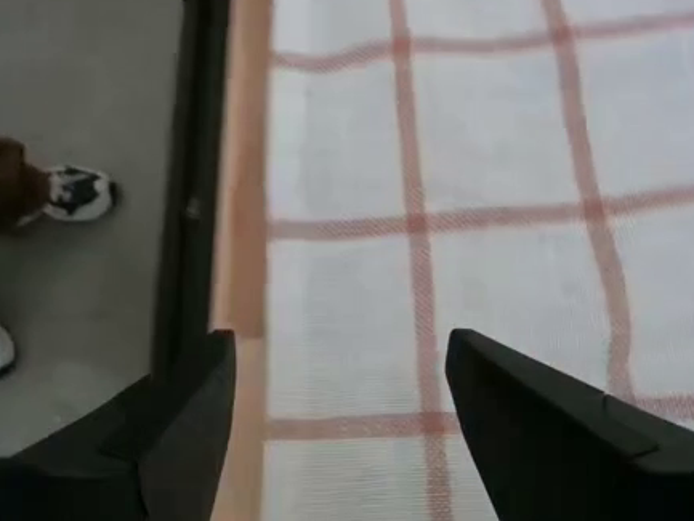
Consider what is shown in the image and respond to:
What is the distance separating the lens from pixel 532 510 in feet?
0.258

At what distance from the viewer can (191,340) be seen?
180 mm

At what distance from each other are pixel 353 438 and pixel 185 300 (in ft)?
0.248

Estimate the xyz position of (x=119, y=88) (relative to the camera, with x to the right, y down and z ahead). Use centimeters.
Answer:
(-41.7, -31.5, 92.1)

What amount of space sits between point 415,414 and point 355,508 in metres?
0.035

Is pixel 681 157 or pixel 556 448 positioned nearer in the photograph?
pixel 556 448

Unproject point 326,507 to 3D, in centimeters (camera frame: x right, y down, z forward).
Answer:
(-0.7, 7.8, 16.3)

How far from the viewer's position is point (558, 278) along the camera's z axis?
0.177 m

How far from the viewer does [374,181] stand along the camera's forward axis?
0.620ft

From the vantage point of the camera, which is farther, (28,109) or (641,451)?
(28,109)

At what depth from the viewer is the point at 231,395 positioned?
0.320 ft

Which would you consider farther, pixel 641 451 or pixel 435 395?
pixel 435 395

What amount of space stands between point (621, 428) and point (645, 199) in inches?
5.44

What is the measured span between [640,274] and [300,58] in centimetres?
14.3

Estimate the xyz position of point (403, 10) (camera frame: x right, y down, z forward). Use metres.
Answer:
(0.022, -0.098, 0.206)

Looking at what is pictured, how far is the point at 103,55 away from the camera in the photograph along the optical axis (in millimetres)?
936

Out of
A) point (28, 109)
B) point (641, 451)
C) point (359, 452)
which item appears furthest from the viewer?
point (28, 109)

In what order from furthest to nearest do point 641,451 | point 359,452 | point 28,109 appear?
point 28,109 > point 359,452 > point 641,451

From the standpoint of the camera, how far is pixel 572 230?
181 mm

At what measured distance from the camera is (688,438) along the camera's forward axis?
0.066 m

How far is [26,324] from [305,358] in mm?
834

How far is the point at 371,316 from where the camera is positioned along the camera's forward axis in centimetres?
17.7

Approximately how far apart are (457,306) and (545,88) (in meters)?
0.086
